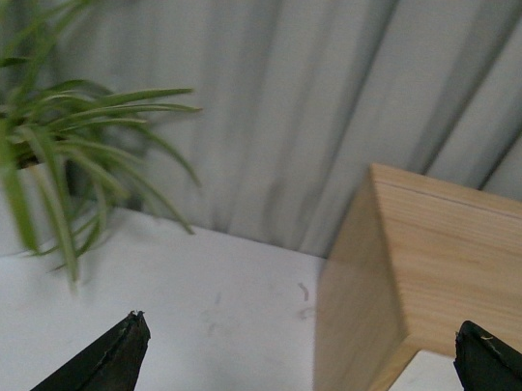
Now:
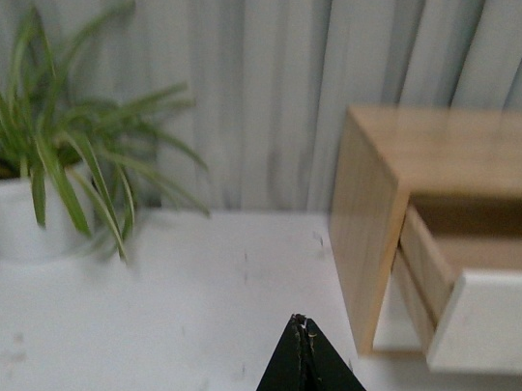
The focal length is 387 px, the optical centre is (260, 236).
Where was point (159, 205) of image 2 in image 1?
[139, 209]
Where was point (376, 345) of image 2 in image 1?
out of view
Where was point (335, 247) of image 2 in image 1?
[319, 312]
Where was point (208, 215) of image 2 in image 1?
[190, 234]
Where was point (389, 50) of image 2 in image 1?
[435, 109]
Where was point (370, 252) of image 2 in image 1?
[352, 373]
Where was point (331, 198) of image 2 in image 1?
[328, 245]
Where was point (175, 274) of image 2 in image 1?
[133, 306]
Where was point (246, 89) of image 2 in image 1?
[262, 110]
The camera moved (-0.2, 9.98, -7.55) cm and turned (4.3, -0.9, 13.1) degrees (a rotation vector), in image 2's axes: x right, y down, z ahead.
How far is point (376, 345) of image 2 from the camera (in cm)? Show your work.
Match in image 1: out of view, so can't triangulate
Estimated depth ≈ 41.1 cm
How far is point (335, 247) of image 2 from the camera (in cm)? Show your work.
Match in image 1: (319, 312)
Lens distortion: small
With the camera's turn undone = (319, 312) rotated by (-4.3, 0.9, -13.1) degrees = (346, 326)
Parallax in y = 326 − 247 = 79 px
Pixels from centre = 326 − 236 = 90 px
Depth = (focal length × move down − pixels from centre × move ahead) / parallax = (387 × 9.98 − 90 × (-7.55)) / 79 = (3862.26 − (-679.5)) / 79 = 4541.76 / 79 = 57.5 cm
